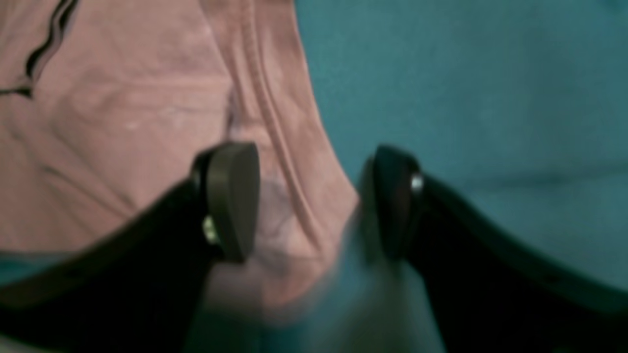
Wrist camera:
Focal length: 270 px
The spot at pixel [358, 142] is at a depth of 0.112 meters.
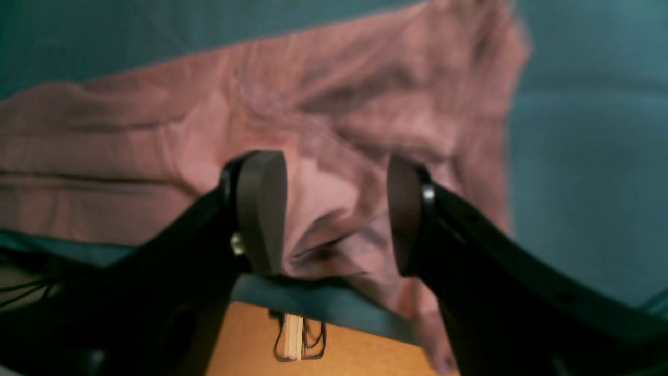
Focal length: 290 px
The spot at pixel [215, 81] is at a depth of 0.214 meters.
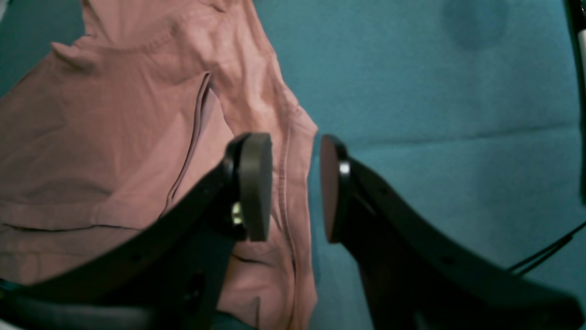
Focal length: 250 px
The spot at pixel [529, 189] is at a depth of 0.161 meters.
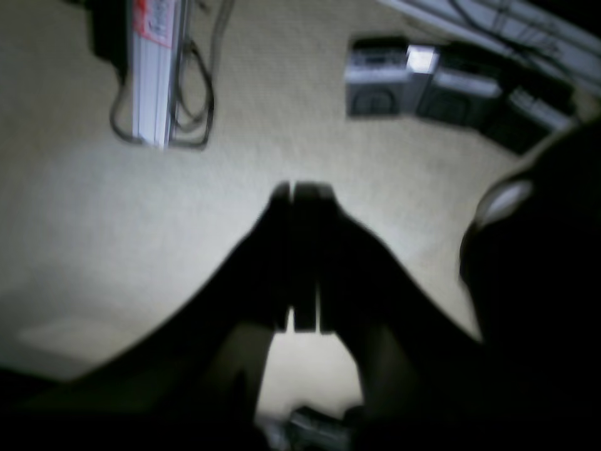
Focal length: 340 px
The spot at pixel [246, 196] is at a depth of 0.785 meters.
